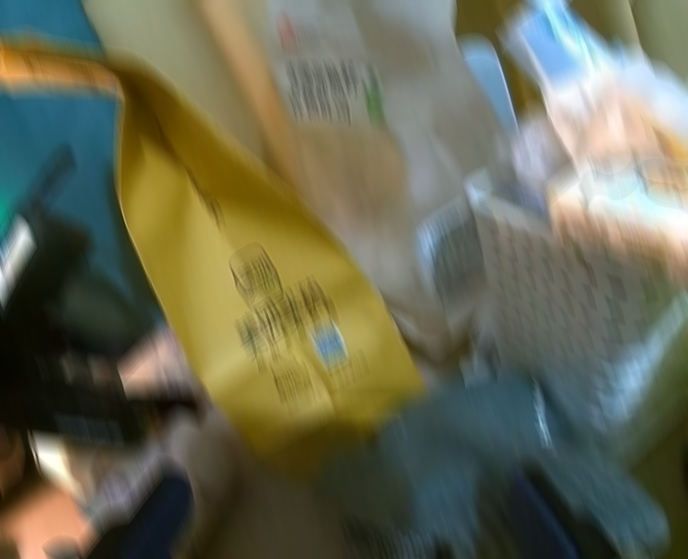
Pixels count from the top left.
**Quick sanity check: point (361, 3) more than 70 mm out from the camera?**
yes

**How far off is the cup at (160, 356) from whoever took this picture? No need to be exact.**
around 285 mm

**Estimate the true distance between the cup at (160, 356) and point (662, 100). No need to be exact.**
around 317 mm

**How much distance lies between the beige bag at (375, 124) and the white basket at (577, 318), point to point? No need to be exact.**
around 139 mm

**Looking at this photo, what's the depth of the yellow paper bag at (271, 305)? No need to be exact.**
around 185 mm

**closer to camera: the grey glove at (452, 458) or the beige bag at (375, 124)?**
the grey glove

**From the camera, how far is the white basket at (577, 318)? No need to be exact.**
around 140 mm

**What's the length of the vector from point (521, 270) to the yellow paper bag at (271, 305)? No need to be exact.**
around 106 mm

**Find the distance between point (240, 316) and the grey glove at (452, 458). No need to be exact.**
around 106 mm

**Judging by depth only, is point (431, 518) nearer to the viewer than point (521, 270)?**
yes

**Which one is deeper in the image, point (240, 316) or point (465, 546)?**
point (240, 316)

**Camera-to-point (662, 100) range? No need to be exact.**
around 101 mm

